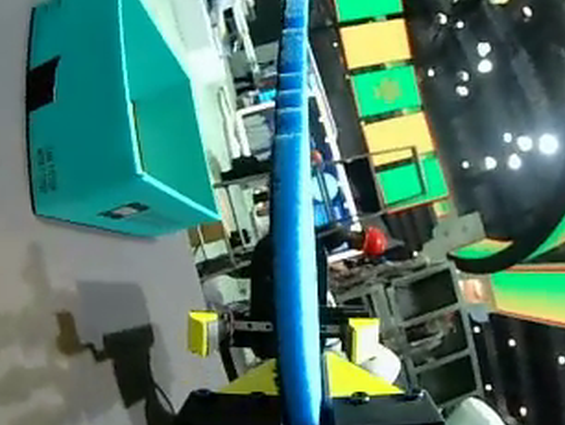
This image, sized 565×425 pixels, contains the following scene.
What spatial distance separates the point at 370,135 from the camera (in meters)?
6.943

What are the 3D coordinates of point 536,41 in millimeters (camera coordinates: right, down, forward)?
(3440, -2406, 4196)

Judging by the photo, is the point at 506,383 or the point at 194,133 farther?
the point at 506,383

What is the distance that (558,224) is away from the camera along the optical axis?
4.215m

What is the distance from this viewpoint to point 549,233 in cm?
436.0

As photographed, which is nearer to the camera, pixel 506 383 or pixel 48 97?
pixel 48 97

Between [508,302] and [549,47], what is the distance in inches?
155.03

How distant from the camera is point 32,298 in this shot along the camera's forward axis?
32.9 cm

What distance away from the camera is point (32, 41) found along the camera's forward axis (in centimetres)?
39.4

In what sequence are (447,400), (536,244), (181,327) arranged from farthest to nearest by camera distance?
(536,244)
(447,400)
(181,327)

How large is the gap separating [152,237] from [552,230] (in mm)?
5246

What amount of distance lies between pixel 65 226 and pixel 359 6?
7.441 m

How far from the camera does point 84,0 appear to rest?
395 mm

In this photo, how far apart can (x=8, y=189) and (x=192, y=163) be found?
1.401ft

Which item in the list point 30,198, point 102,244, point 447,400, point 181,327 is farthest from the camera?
point 447,400

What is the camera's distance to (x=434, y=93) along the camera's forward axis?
6954 millimetres

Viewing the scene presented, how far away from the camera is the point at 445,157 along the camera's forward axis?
7.145 meters

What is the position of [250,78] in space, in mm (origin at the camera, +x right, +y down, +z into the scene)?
(-593, -2305, 6490)

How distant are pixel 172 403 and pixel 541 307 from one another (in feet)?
18.626

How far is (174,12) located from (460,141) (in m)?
5.304

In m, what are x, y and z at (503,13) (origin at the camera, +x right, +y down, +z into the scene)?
(3.227, -3.028, 4.641)

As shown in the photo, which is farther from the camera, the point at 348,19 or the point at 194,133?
the point at 348,19

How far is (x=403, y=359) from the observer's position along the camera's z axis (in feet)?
7.103
